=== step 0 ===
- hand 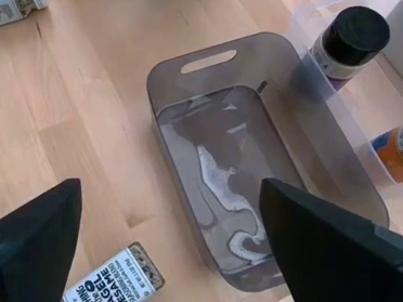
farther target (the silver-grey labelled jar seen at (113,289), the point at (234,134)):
the point at (234,134)
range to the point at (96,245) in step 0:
32.2cm
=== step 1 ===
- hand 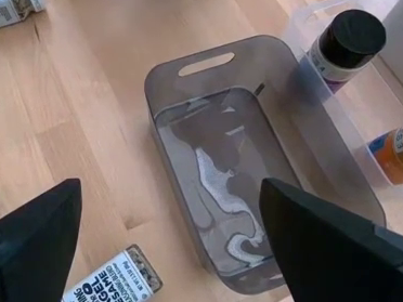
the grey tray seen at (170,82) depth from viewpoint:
33.2cm
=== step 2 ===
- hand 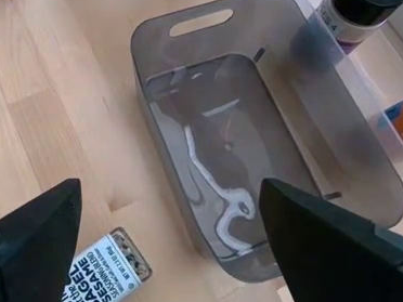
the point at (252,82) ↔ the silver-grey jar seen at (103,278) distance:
22.7cm
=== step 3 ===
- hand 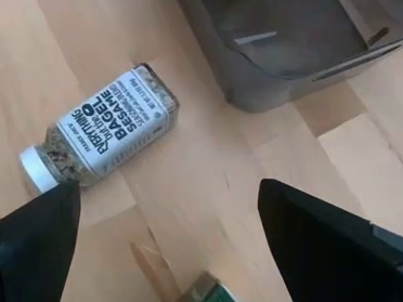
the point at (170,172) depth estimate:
26.2cm
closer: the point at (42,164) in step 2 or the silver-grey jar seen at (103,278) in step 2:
the silver-grey jar seen at (103,278) in step 2
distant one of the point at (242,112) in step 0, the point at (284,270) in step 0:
the point at (242,112) in step 0
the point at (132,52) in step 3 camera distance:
28.0cm
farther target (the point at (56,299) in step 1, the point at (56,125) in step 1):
the point at (56,125) in step 1
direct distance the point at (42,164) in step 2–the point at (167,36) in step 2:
15.3cm
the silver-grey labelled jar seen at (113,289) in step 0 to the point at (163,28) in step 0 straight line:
28.9cm
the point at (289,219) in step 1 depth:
10.0cm
